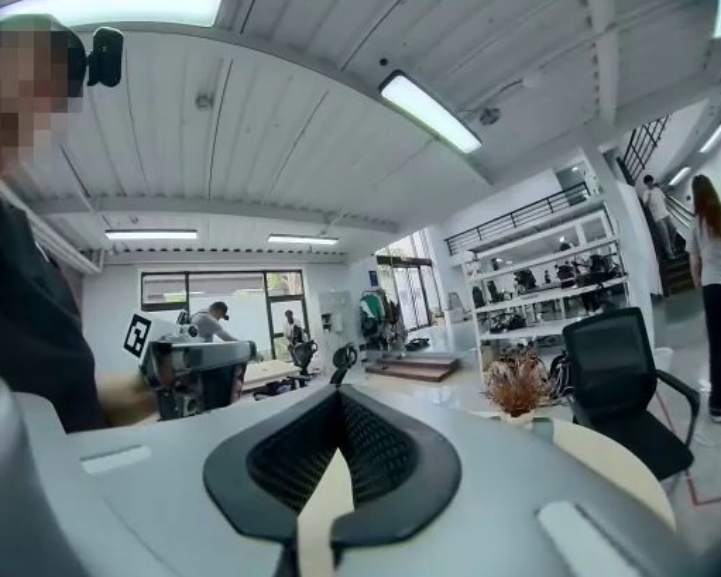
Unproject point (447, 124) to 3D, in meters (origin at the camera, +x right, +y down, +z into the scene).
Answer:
(0.717, -1.271, 1.372)

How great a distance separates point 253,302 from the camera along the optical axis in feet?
14.28

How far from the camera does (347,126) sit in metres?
1.65

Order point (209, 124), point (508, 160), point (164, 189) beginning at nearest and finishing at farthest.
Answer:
point (209, 124)
point (164, 189)
point (508, 160)

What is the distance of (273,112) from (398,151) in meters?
1.39

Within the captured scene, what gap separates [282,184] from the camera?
7.533ft

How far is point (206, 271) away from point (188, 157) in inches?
119.67

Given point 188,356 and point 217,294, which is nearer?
point 188,356

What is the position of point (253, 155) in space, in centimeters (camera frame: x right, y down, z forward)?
(-103.3, -131.6, 171.5)

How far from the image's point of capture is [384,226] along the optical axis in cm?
405.8

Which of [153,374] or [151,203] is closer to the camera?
[153,374]

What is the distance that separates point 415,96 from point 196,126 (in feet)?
5.57

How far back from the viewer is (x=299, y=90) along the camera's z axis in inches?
46.73

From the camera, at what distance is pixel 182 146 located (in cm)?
127.3

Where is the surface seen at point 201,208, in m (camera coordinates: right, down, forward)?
(-1.907, -0.977, 2.045)

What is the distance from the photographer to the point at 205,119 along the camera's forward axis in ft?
3.72

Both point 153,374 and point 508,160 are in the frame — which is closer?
point 153,374

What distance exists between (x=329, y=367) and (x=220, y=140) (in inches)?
171.96

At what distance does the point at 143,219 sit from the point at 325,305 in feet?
12.23

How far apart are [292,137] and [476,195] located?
2.85 m

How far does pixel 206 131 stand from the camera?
125.4cm

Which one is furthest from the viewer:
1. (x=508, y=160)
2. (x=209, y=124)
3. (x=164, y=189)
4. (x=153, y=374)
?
(x=508, y=160)

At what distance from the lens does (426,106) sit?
1.18 metres
